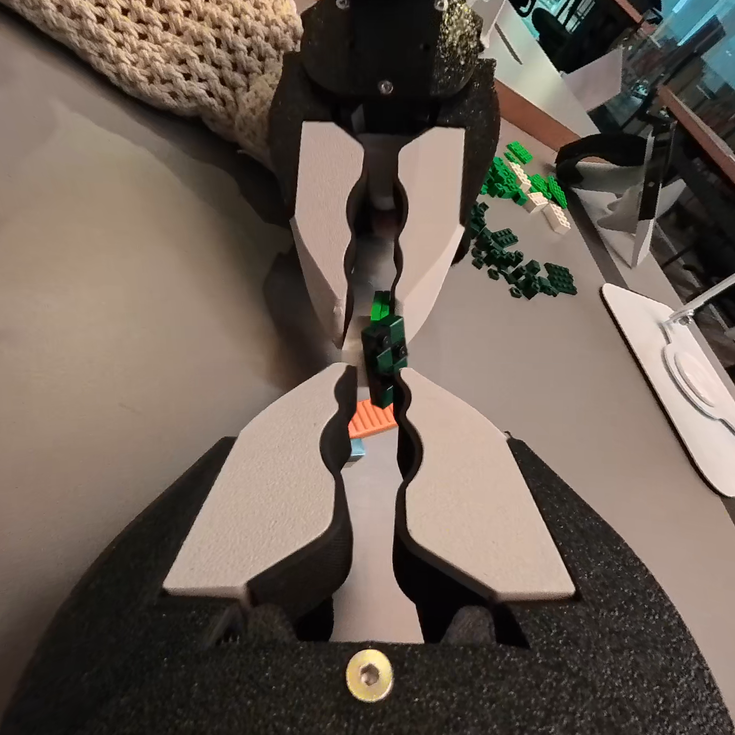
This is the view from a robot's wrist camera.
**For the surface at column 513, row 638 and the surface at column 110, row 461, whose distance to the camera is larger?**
The surface at column 110, row 461

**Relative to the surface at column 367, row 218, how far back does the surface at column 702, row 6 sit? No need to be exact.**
375 cm

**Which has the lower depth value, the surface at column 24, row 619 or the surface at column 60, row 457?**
The surface at column 24, row 619

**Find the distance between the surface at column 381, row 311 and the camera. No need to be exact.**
15 cm

